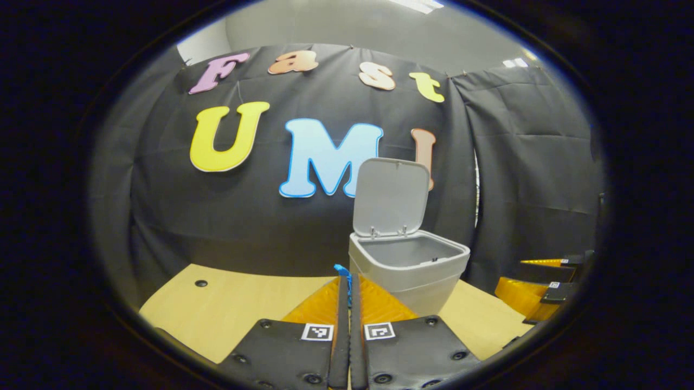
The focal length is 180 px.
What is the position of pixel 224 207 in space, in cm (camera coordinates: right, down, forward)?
(-46.3, 3.4, 54.5)

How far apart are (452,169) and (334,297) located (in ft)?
3.111

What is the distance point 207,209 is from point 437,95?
140.9cm

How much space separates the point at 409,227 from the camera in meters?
0.479

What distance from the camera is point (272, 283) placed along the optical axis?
54.7 cm

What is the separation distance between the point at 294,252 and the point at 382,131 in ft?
2.222

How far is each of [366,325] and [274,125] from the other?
0.705 m

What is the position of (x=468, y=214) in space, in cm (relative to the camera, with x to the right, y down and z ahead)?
(71.1, 9.9, 82.3)

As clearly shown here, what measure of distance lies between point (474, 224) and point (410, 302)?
2.859ft

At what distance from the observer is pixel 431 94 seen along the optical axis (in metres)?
0.784

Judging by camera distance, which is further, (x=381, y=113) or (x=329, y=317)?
(x=381, y=113)

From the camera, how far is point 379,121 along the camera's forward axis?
696 mm

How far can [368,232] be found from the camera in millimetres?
451

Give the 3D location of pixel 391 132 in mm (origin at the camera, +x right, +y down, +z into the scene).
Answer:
(208, -345, 709)

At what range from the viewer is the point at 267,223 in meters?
0.601

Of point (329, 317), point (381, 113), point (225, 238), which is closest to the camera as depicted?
point (329, 317)

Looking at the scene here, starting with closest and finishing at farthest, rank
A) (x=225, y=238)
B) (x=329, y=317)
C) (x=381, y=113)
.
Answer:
(x=329, y=317) → (x=225, y=238) → (x=381, y=113)

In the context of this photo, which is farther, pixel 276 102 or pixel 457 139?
pixel 457 139

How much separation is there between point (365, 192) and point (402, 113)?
594mm

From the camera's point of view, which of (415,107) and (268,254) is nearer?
(268,254)

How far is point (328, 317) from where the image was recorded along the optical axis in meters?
0.073

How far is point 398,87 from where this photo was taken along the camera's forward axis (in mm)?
708

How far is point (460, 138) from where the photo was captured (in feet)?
2.651
